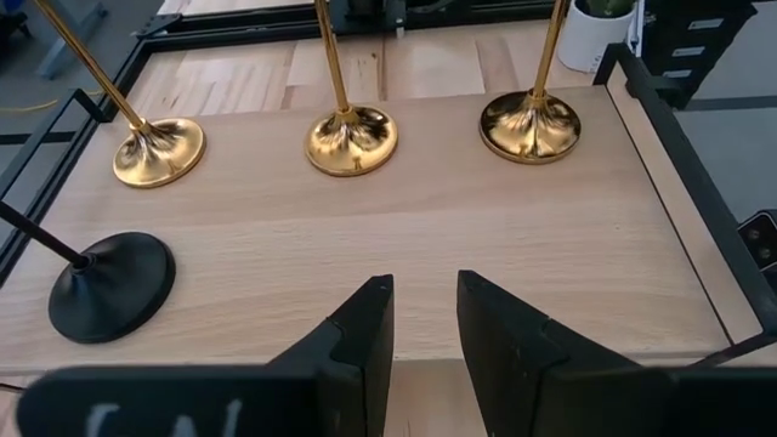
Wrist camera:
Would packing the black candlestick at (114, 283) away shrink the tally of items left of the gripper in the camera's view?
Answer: yes
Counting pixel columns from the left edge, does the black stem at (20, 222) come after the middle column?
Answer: no
